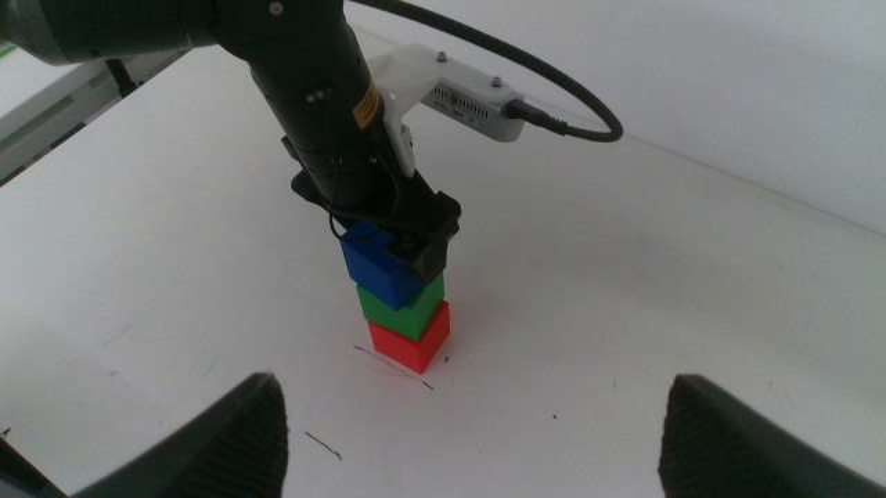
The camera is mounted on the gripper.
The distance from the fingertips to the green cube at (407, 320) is 14 inches.
